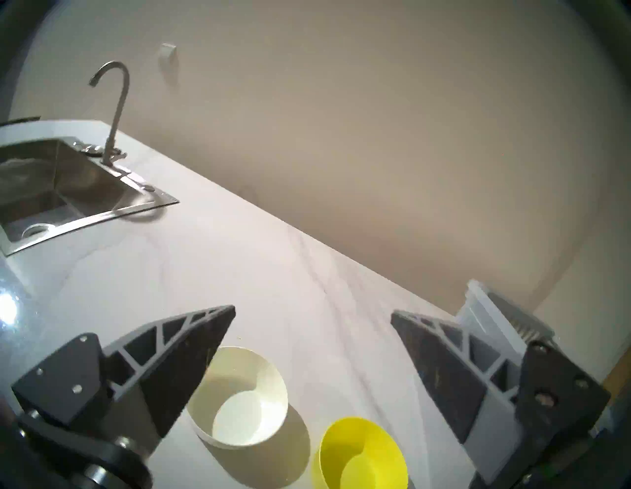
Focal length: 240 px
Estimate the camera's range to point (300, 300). Roughly 20.6 inches.
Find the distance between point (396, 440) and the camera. Estimated at 12.6 inches.
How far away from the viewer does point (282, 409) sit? About 10.2 inches.
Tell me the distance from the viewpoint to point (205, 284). Its depth is about 16.8 inches.
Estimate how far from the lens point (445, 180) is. It's 38.3 inches away.
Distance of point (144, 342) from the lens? Estimated at 2.8 inches.
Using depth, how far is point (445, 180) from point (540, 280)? Around 30.0 inches, point to point.
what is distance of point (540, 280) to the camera Its depth is about 41.2 inches.
